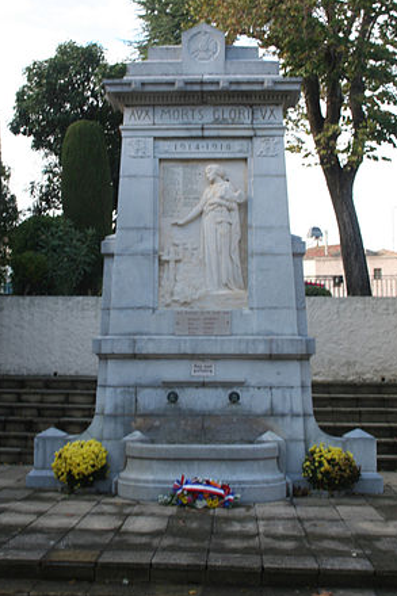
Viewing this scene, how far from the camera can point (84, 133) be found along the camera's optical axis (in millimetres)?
21991

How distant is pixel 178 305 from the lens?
9116mm

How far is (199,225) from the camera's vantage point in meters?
9.22

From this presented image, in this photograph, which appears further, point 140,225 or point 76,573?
point 140,225

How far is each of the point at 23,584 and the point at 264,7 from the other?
14420mm

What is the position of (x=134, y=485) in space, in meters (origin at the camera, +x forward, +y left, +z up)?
(8.17, 0.71, -2.09)

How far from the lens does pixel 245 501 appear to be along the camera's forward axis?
8026mm

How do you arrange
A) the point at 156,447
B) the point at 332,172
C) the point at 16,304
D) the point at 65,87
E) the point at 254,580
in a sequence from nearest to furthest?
the point at 254,580 < the point at 156,447 < the point at 16,304 < the point at 332,172 < the point at 65,87

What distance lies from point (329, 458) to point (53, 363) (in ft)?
26.8

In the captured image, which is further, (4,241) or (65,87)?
(65,87)

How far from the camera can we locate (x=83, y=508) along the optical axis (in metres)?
7.71

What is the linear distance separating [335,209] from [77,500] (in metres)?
12.4

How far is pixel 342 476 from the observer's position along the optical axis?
8391mm

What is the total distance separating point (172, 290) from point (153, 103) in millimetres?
2468

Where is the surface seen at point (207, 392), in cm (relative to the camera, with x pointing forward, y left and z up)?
(893, -12, -115)

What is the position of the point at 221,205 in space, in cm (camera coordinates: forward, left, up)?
(916, -29, 118)

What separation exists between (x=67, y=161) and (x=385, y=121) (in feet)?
31.0

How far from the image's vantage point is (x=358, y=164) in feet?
58.3

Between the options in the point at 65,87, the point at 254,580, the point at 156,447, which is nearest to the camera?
the point at 254,580

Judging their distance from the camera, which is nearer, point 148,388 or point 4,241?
point 148,388

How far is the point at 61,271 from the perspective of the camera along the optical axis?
58.6ft

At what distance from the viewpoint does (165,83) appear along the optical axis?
922cm

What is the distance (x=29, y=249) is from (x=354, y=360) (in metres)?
8.68
